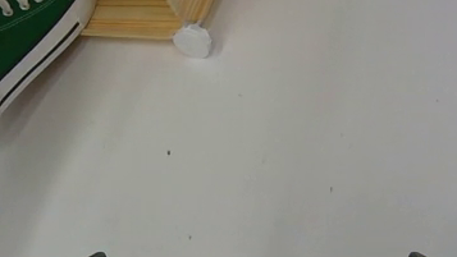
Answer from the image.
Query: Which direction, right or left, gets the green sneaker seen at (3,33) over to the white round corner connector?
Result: Right
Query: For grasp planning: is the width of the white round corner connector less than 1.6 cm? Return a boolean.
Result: False
